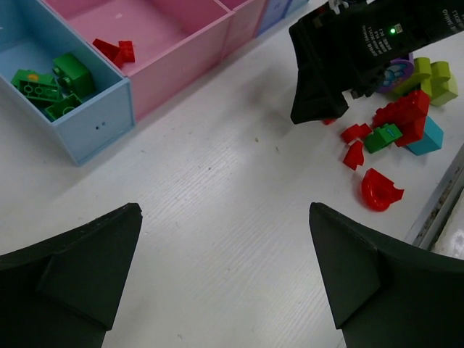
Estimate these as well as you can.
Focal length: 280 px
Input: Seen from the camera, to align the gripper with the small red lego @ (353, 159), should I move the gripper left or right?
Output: Right
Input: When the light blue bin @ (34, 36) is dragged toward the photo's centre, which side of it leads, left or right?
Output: Right
